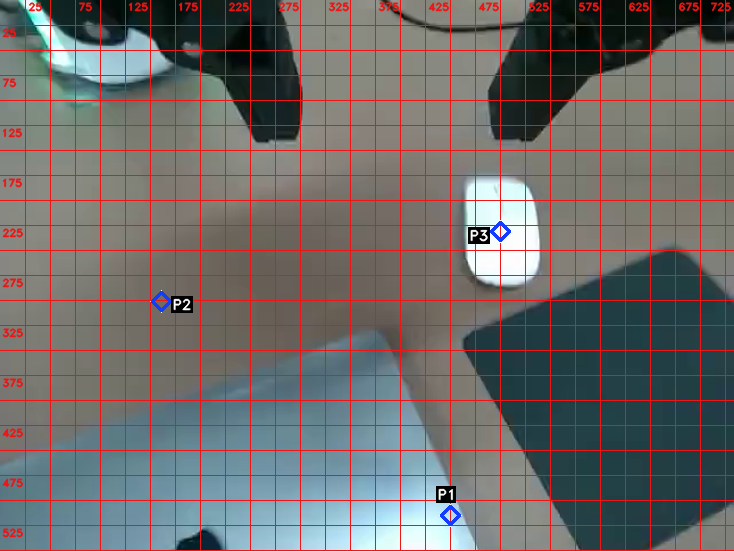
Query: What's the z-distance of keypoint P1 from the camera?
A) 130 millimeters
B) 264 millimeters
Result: B
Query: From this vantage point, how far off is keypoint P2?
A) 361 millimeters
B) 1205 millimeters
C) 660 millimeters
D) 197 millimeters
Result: A
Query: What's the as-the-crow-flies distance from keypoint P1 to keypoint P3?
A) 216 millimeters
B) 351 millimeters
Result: A
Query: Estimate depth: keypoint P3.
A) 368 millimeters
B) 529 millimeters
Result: A
